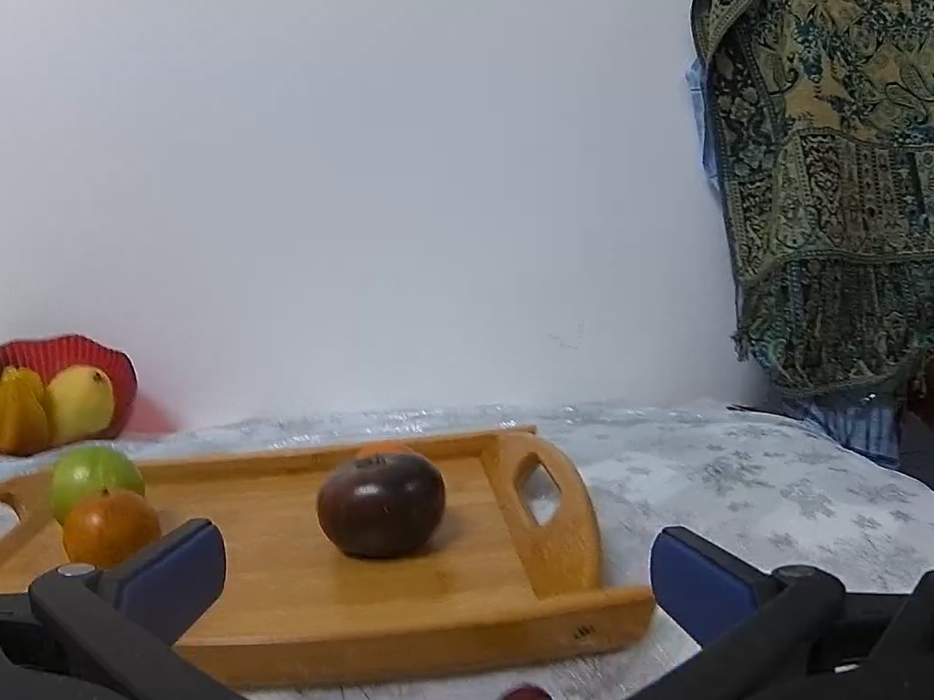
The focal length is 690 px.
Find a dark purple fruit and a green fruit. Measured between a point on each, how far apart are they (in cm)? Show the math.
Dark purple fruit: pixel (382, 504), depth ≈ 32.7 cm
Green fruit: pixel (95, 476), depth ≈ 35.3 cm
Offset in the image plane ≈ 16.8 cm
Depth offset = 35.3 − 32.7 = 2.6 cm
Straight-line distance = √(offset in the image plane² + depth offset²) = √(16.8² + 2.6²) = 17.0 cm
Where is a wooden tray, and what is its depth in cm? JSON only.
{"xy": [357, 627], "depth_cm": 24.1}
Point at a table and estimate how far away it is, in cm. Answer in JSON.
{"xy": [865, 512], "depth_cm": 34.9}
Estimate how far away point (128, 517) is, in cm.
31.5
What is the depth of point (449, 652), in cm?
24.2
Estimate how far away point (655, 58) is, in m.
0.75
